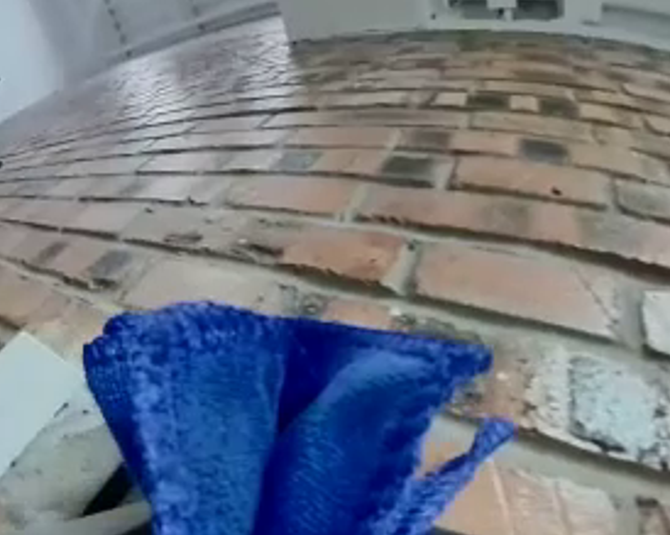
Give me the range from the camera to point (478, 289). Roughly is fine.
Estimated at 19 centimetres.
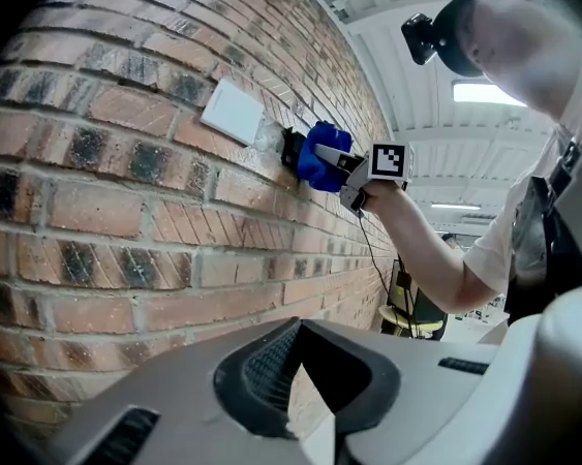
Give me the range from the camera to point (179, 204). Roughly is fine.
Estimated at 17 centimetres.
